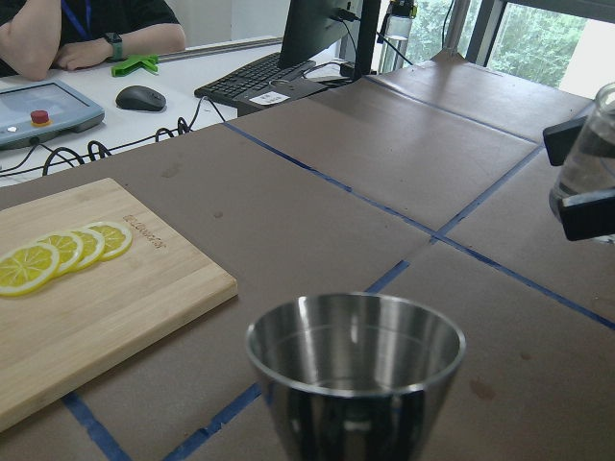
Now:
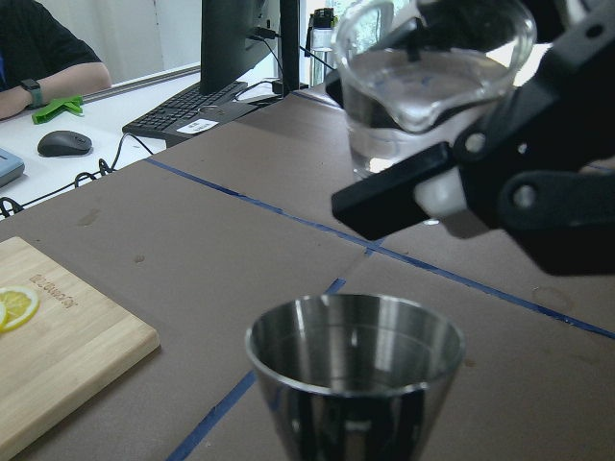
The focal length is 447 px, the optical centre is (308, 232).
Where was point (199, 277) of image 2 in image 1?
[272, 239]
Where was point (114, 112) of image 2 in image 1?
[187, 75]
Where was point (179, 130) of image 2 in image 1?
[251, 99]
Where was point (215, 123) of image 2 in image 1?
[287, 97]
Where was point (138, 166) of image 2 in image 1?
[216, 129]
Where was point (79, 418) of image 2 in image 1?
[165, 345]
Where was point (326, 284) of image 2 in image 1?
[390, 264]
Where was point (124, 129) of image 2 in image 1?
[197, 92]
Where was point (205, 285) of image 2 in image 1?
[277, 247]
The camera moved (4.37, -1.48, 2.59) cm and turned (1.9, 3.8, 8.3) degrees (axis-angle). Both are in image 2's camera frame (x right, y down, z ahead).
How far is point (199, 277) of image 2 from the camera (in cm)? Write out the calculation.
Match in image 1: (272, 239)
Lens distortion: small
Without the rotation = (272, 239) rotated by (-1.9, -3.8, -8.3) degrees = (244, 261)
Shift in x = 244 - 199 = 45 px
Pixels from centre = 244 - 308 = -64 px
Depth = (focal length * move right - pixels from centre * move ahead) / shift = (447 * 4.37 - (-64) * 2.59) / 45 = (1953.39 - (-165.76)) / 45 = 2119.15 / 45 = 47.1 cm
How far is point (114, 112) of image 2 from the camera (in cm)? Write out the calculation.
Match in image 1: (187, 75)
Lens distortion: small
Without the rotation = (187, 75) rotated by (-1.9, -3.8, -8.3) degrees = (135, 110)
Shift in x = 135 - 114 = 21 px
Pixels from centre = 135 - 308 = -173 px
Depth = (focal length * move right - pixels from centre * move ahead) / shift = (447 * 4.37 - (-173) * 2.59) / 21 = (1953.39 - (-448.07)) / 21 = 2401.46 / 21 = 114.4 cm
